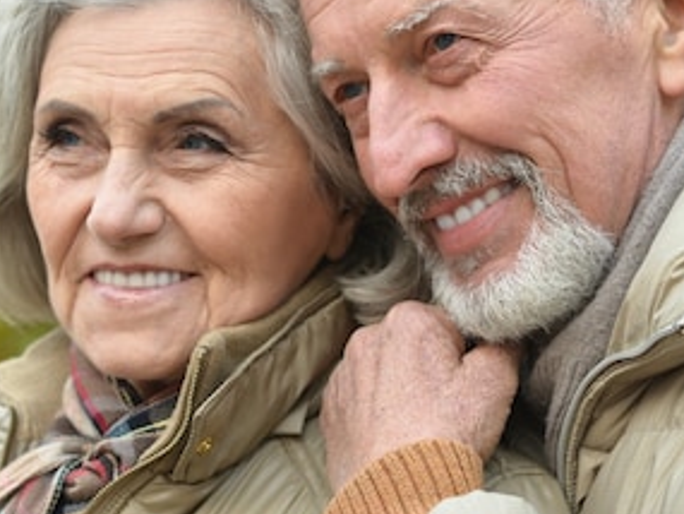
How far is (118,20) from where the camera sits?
217 cm

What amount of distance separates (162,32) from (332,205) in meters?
0.30

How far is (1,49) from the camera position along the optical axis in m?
2.32

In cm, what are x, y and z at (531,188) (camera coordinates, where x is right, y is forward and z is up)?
(21, 197, 7)

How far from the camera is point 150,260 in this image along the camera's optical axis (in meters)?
2.15

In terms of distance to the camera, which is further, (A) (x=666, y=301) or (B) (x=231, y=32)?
(B) (x=231, y=32)

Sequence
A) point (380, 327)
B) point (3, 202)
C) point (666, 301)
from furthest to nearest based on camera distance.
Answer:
1. point (3, 202)
2. point (380, 327)
3. point (666, 301)

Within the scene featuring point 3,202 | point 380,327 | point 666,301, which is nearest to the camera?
point 666,301

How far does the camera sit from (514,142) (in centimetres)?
196

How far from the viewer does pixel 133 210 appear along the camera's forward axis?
2120 millimetres

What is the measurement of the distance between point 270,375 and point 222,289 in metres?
0.13

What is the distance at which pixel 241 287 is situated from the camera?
2150mm

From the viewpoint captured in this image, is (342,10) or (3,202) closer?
(342,10)

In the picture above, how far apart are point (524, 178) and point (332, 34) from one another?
276 millimetres

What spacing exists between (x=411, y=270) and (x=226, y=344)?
0.89 ft

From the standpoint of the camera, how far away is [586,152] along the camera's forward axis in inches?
76.9

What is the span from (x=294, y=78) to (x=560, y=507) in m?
0.60

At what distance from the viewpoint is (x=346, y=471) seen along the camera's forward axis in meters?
1.95

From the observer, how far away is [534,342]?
6.79 feet

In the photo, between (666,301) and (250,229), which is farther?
(250,229)

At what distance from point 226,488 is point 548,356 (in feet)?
1.34

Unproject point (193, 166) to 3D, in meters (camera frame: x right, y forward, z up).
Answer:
(-0.18, 2.13, 0.11)

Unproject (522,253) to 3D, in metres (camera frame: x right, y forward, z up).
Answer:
(0.20, 1.97, 0.00)
